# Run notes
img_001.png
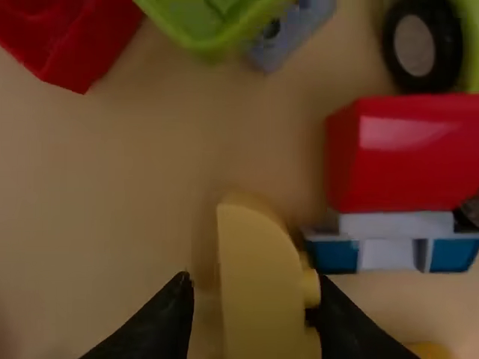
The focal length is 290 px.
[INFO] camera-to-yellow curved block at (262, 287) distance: 0.08 meters
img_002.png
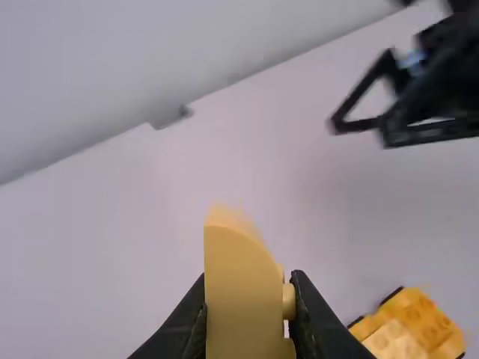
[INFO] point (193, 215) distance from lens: 0.33 meters
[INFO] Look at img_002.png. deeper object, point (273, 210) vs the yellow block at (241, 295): point (273, 210)
